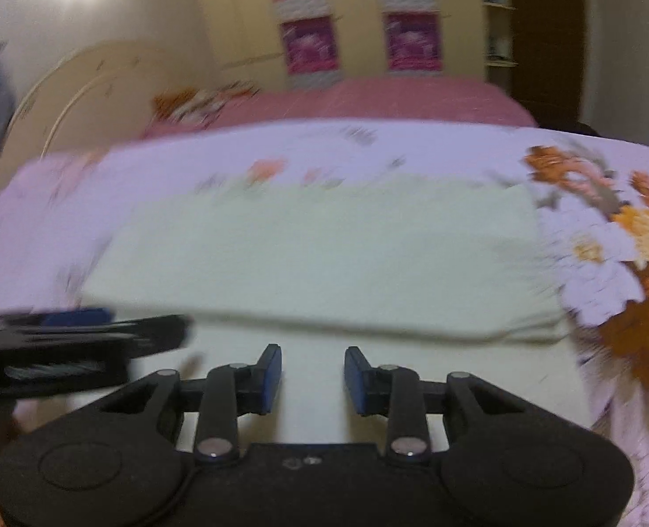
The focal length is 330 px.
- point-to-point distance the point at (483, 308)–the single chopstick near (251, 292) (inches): No single chopstick visible
- pink blanket in frame: Y
- the cream headboard near (78, 90) camera range (inches): 41
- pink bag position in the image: Not visible
